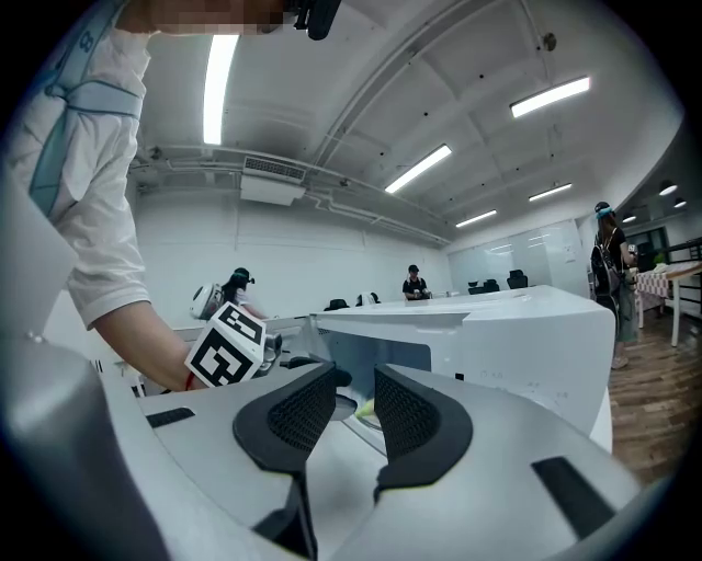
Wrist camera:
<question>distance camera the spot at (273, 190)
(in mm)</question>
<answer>2261mm.</answer>
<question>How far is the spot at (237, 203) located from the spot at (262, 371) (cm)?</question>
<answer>324.6cm.</answer>
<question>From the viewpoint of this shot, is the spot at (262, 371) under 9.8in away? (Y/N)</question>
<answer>Y.</answer>
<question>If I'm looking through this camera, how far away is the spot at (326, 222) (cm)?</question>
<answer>326.8cm.</answer>
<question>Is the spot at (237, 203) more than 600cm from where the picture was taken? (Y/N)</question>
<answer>N.</answer>
